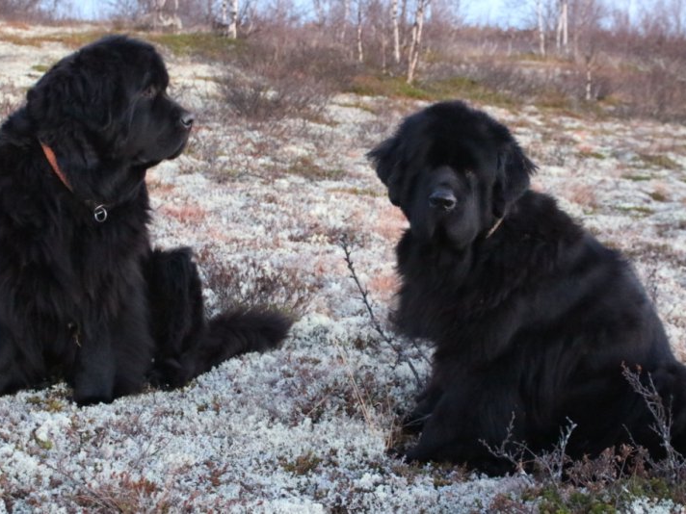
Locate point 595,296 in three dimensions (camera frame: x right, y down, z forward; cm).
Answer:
(107, 17, 300)

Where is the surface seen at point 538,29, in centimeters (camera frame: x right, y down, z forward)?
(1222, -1428, 4429)

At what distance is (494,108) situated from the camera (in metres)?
22.4

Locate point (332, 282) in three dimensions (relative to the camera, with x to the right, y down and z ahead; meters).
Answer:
(-0.09, 0.22, 5.98)

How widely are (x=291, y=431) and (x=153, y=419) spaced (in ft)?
2.06

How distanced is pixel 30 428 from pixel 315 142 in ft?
37.1

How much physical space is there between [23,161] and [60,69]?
0.43 m

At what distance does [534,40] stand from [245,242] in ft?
139

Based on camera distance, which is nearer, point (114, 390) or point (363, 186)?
point (114, 390)

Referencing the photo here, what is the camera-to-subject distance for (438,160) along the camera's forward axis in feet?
9.77

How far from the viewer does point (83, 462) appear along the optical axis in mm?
2734

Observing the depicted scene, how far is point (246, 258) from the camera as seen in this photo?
6239 millimetres

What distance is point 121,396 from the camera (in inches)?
139

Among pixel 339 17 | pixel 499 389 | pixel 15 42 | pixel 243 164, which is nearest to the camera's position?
pixel 499 389

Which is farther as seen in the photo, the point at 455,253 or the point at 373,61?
the point at 373,61

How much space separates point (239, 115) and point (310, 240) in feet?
25.2

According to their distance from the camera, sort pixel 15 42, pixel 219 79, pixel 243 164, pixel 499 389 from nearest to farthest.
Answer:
1. pixel 499 389
2. pixel 243 164
3. pixel 219 79
4. pixel 15 42

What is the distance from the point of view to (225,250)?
6.46m

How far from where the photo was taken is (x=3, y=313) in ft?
10.6

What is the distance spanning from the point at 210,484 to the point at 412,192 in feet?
4.75

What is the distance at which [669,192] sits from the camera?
12.6m

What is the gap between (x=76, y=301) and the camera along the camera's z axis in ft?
10.6

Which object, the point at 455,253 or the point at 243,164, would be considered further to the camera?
the point at 243,164
